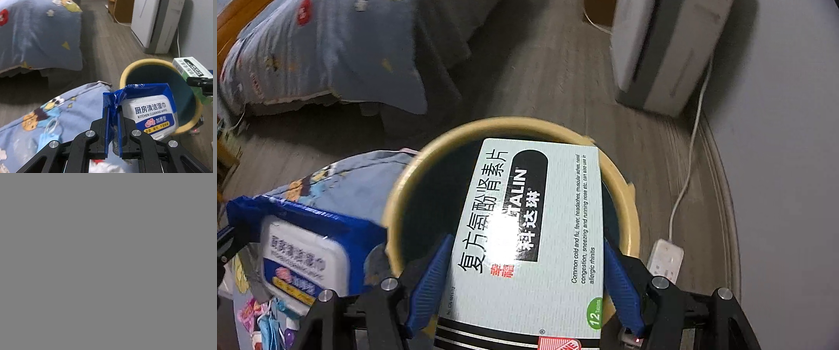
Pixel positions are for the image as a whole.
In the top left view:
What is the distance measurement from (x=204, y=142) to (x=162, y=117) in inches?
22.13

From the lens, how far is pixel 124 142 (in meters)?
0.073

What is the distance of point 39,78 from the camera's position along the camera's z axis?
662 millimetres

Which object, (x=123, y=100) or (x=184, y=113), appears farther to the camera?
(x=184, y=113)

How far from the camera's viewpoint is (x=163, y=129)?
0.457 feet

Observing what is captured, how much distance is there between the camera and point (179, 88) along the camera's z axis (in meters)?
0.370

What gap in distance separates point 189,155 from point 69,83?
2.098 feet

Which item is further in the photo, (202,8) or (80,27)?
(202,8)

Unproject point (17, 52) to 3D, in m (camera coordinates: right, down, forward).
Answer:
(-0.379, -0.136, 0.376)

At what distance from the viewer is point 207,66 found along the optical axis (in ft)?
1.760

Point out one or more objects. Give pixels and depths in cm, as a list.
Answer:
- blue wipes pack [150,108]: 14.6 cm
- cartoon-print pillow [41,127]: 25.5 cm

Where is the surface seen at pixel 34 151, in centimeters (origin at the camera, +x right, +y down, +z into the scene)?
(-17.7, 15.8, 21.6)

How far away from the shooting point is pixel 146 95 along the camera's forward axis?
156 mm

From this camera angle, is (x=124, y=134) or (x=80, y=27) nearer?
(x=124, y=134)

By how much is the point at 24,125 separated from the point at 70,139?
13.9 centimetres

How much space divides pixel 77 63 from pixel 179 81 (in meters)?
0.405

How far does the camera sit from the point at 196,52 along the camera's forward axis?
607 millimetres

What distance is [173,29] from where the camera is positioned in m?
0.693
